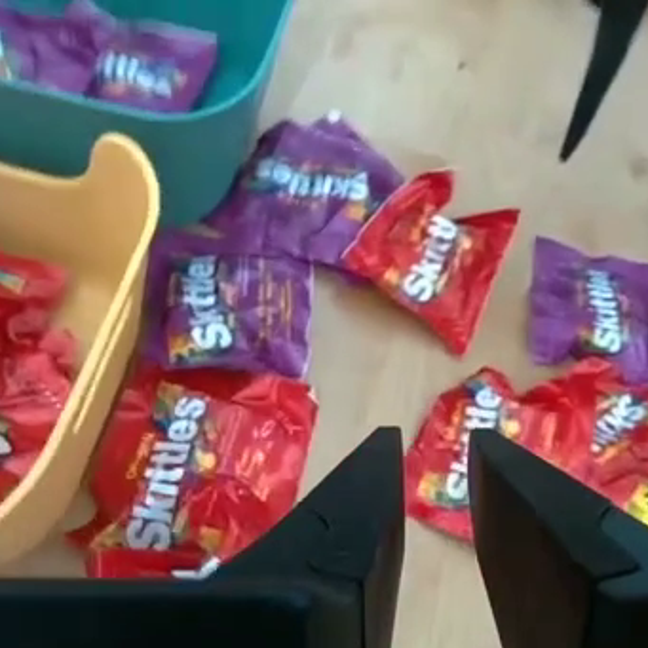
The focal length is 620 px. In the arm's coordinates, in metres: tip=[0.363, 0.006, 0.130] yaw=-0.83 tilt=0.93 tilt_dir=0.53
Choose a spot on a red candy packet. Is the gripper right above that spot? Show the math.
Red candy packet: at (428, 257)
Going straight down, the gripper lands at: (324, 588)
Offset right in the picture ≈ 0.040 m
Offset up in the picture ≈ 0.145 m
Picture right, in the arm's axes = (cos(yaw), sin(yaw)) = (cos(-0.83), sin(-0.83)) = (0.675, -0.738)
Picture up, in the arm's axes = (-sin(yaw), cos(yaw)) = (0.738, 0.675)
Move = offset right · picture right + offset up · picture up = 0.040 · (0.675, -0.738) + 0.145 · (0.738, 0.675) = (0.134, 0.068) m
Target = tip + move = (0.363, 0.006) + (0.134, 0.068) = (0.497, 0.074) m
Length of the move = √(0.134² + 0.068²) = 0.150 m
Lined up (within 0.02 m)? 0.150 ≥ 0.02, so no
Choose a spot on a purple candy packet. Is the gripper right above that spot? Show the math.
Purple candy packet: at (593, 295)
Going straight down, the gripper lands at: (324, 588)
Offset right in the picture ≈ 0.127 m
Offset up in the picture ≈ 0.142 m
Picture right, in the arm's axes = (cos(yaw), sin(yaw)) = (cos(-0.83), sin(-0.83)) = (0.675, -0.738)
Picture up, in the arm's axes = (-sin(yaw), cos(yaw)) = (0.738, 0.675)
Move = offset right · picture right + offset up · picture up = 0.127 · (0.675, -0.738) + 0.142 · (0.738, 0.675) = (0.191, 0.002) m
Target = tip + move = (0.363, 0.006) + (0.191, 0.002) = (0.554, 0.008) m
Length of the move = √(0.191² + 0.002²) = 0.191 m
Lined up (within 0.02 m)? 0.191 ≥ 0.02, so no
